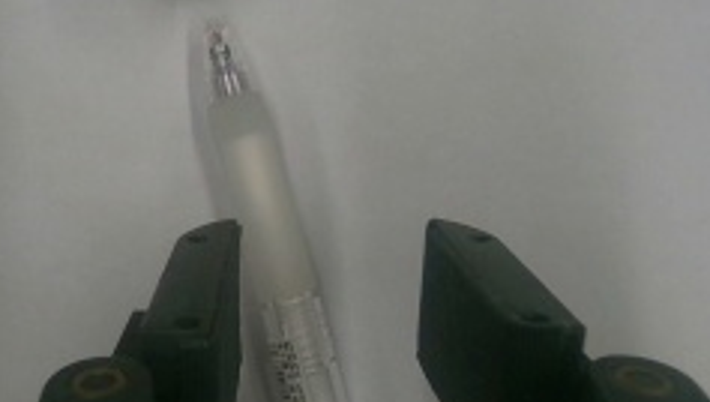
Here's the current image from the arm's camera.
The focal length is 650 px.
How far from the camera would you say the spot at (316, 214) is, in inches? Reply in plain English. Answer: In camera coordinates, the spot at (316, 214) has a depth of 5.2 in.
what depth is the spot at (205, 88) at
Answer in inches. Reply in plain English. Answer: The spot at (205, 88) lies at roughly 5.0 in from the camera.
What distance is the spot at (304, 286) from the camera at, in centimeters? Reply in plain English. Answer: In this image, the depth of the spot at (304, 286) is roughly 12.2 cm.
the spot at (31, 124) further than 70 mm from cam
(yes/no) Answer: yes
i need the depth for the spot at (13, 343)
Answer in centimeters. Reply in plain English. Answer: The spot at (13, 343) has a depth from the camera of 11.3 cm.
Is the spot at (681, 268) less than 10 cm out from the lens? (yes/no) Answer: no
